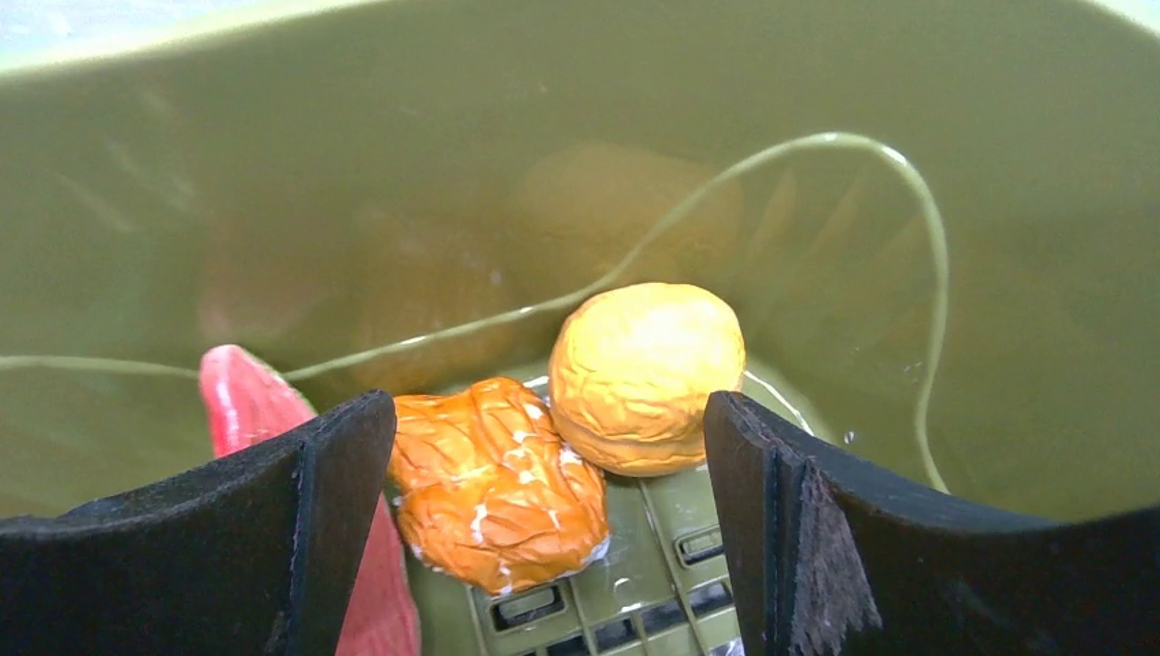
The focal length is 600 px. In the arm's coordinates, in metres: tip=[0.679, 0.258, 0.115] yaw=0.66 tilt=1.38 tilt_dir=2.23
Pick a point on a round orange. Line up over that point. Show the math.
Round orange: at (647, 376)
Where the gripper would land: (556, 452)
Error right in the picture ≈ 0.027 m
Error up in the picture ≈ 0.010 m
Picture right, in the arm's axes = (cos(yaw), sin(yaw)) = (cos(0.66), sin(0.66)) = (0.790, 0.613)
Picture up, in the arm's axes = (-sin(yaw), cos(yaw)) = (-0.613, 0.790)
Move = error right * picture right + error up * picture up = 0.027 * (0.790, 0.613) + 0.010 * (-0.613, 0.790) = (0.015, 0.024) m
Target = tip + move = (0.679, 0.258) + (0.015, 0.024) = (0.694, 0.282) m
Distance to move = sqrt(0.015^2 + 0.024^2) = 0.028 m
Lined up already (within 0.02 m)? 0.028 >= 0.02, so no
